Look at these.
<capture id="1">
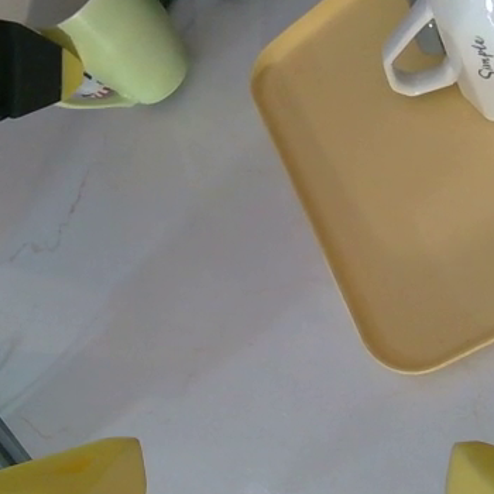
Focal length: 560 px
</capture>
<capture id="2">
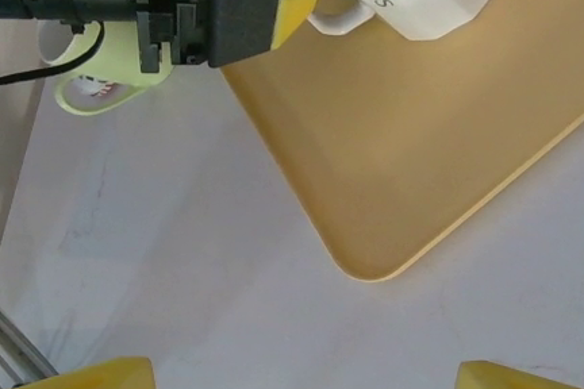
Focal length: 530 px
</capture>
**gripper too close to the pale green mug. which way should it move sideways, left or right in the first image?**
right

